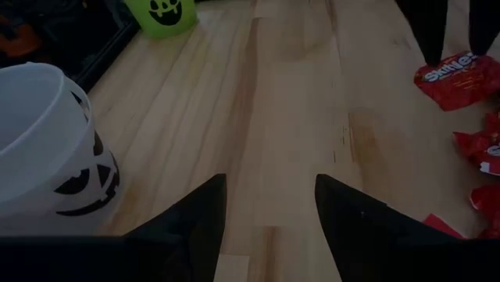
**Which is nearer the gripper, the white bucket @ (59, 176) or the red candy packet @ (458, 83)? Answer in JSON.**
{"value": "white bucket"}

